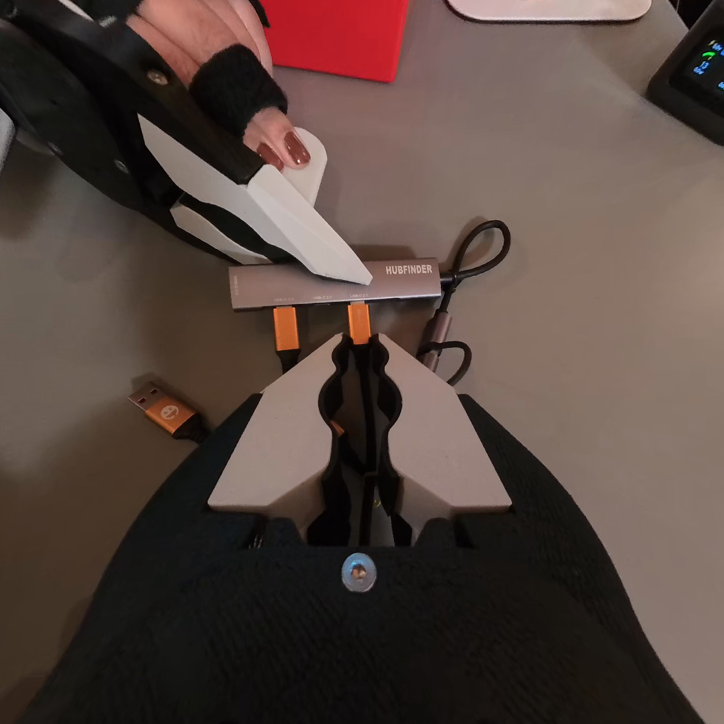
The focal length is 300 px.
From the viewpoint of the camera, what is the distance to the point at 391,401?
10.1cm

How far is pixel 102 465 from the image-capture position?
0.142 metres

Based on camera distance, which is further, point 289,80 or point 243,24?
point 289,80

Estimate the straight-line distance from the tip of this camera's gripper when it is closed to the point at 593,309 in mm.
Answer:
132

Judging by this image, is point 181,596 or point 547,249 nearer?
point 181,596

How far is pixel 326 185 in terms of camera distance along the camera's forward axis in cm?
19.2

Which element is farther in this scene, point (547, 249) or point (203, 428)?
point (547, 249)

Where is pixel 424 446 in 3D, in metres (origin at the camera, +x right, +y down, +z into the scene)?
(0.016, 0.022, 0.078)

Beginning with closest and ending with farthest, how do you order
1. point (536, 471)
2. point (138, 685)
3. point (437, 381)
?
point (138, 685) < point (536, 471) < point (437, 381)

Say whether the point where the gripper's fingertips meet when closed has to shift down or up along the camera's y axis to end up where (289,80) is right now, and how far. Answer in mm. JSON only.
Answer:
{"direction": "up", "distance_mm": 189}

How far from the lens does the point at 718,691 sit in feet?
0.396

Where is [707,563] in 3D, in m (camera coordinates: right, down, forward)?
(0.153, 0.089, 0.134)

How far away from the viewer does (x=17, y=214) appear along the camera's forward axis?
181 mm

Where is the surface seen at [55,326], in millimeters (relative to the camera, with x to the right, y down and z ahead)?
(-163, -19, 161)

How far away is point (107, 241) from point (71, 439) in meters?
0.113

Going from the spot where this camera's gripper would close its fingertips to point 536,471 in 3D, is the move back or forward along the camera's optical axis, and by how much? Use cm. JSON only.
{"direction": "back", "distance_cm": 8.2}

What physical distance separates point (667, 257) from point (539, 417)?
0.436ft

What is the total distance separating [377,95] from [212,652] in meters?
0.290

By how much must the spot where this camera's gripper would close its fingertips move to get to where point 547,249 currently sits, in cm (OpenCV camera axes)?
(11.1, -5.4, 2.8)

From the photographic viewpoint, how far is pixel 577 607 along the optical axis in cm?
4.8

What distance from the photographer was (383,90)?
0.715 ft

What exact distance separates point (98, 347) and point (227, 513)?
0.150 meters

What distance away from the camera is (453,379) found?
6.05 inches

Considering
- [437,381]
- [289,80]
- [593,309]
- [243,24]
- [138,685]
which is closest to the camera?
[138,685]

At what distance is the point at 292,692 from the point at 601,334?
0.198 m

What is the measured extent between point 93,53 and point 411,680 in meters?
0.166

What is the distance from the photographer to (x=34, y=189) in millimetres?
186
